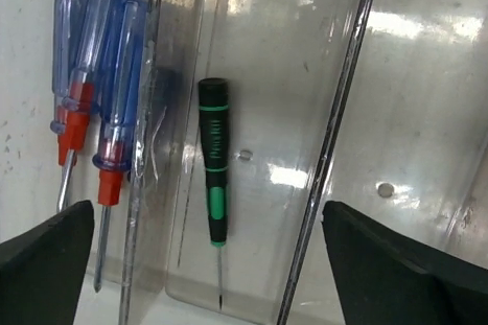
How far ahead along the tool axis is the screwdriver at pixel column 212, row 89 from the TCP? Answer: 8.3 centimetres.
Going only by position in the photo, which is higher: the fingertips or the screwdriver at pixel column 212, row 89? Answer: The screwdriver at pixel column 212, row 89.
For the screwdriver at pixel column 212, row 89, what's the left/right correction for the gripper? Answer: Right: 0.3 centimetres.
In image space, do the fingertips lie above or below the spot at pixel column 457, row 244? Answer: Above.
